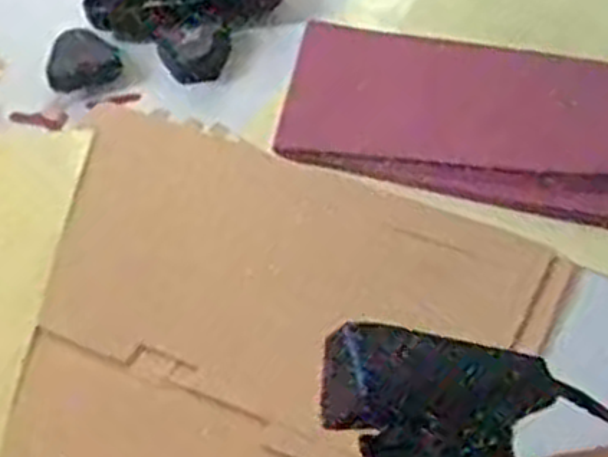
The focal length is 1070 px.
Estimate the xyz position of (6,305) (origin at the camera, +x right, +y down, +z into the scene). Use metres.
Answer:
(-0.133, 0.034, 0.492)

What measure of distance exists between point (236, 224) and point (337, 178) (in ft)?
0.183

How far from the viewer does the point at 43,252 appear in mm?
509

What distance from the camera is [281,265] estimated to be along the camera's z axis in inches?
19.43

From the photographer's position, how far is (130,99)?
23.00 inches

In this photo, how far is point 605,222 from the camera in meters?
0.505

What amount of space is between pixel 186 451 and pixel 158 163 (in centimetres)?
16.4

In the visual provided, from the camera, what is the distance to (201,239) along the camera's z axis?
507 millimetres

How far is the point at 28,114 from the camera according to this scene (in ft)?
1.893

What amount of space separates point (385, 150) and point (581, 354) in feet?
0.478

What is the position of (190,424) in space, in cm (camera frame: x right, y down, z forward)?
(-4.6, 8.0, 44.8)

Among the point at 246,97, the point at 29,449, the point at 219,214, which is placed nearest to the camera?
the point at 29,449

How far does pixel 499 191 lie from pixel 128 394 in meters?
0.198

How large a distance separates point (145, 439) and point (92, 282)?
8.6 centimetres

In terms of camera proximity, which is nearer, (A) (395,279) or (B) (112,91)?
(A) (395,279)

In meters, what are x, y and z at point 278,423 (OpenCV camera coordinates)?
(-0.010, 0.079, 0.445)

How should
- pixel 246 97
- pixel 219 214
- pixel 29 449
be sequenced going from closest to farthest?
pixel 29 449, pixel 219 214, pixel 246 97

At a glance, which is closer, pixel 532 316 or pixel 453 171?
pixel 532 316

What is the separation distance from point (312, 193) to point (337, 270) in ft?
0.163

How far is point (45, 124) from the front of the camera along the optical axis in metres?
0.573

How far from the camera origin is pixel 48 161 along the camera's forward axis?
0.551m

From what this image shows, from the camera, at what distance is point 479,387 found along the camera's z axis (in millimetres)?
347
